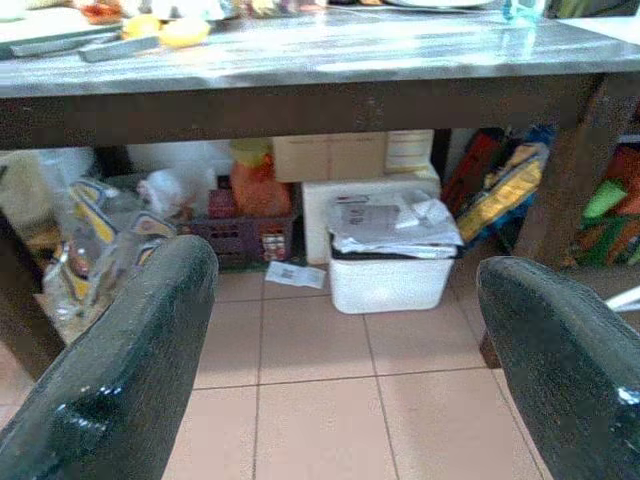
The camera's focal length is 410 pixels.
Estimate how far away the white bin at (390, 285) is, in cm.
107.0
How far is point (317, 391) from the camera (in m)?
0.95
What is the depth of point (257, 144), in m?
1.10
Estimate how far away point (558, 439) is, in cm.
7.2
